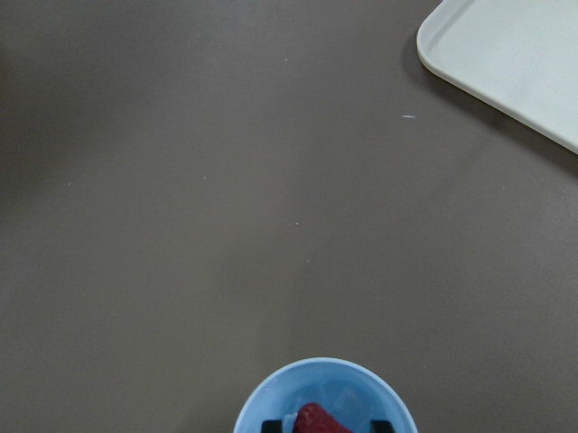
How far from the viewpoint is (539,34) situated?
0.315 m

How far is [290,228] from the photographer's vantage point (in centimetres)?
29.1

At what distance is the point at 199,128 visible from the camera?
33.1 centimetres

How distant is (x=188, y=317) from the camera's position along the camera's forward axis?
27.9 centimetres

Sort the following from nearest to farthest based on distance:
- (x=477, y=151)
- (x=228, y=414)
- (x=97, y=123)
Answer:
(x=228, y=414) < (x=477, y=151) < (x=97, y=123)

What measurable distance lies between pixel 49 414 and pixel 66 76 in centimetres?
27.6

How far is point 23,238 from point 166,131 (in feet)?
0.446

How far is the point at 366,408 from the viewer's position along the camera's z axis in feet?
0.618

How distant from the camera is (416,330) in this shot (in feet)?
0.839

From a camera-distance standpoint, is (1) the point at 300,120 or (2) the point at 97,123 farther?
(2) the point at 97,123

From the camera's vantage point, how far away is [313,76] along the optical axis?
13.09 inches

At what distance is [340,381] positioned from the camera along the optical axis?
18.9cm

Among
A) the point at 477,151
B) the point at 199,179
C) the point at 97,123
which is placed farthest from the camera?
the point at 97,123

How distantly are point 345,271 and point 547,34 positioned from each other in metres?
0.238

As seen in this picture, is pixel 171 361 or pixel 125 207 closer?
pixel 171 361

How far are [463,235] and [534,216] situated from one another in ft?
0.153

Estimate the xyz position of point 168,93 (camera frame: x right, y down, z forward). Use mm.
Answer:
(-101, -102, 347)

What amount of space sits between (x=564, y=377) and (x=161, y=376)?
0.792 feet

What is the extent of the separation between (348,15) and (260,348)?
0.898 feet

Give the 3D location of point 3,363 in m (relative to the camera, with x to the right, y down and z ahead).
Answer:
(-0.198, 0.102, 0.286)

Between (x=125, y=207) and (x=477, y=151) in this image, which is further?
(x=125, y=207)

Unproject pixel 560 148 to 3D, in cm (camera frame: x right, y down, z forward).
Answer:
(18.3, -4.5, 28.3)

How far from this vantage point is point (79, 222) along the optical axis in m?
0.317
